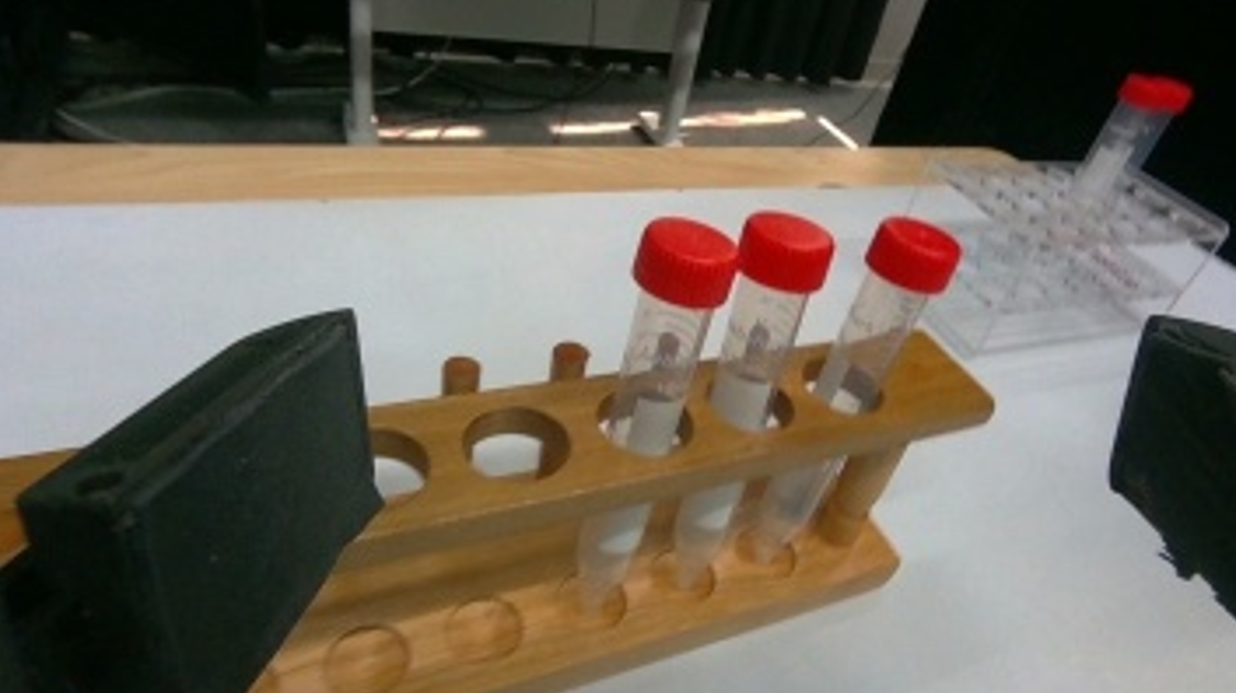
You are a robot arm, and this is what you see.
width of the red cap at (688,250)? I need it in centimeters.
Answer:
2.0 cm
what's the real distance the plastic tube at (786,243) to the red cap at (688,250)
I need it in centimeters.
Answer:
2.4 cm
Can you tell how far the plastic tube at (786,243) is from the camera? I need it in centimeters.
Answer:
16.2 cm
